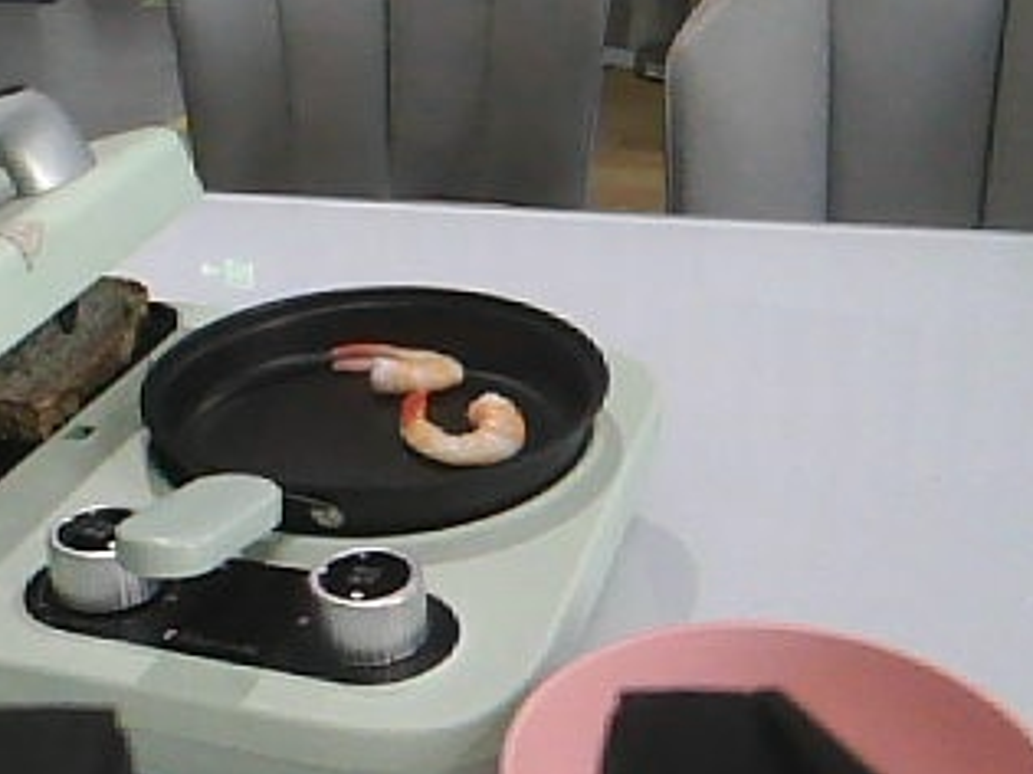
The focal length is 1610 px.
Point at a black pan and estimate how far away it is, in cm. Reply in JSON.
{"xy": [247, 398], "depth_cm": 60.5}
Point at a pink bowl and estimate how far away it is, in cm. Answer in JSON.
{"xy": [969, 765], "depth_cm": 43.0}
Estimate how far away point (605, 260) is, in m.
0.874
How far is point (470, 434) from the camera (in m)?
0.573
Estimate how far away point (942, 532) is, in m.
0.603
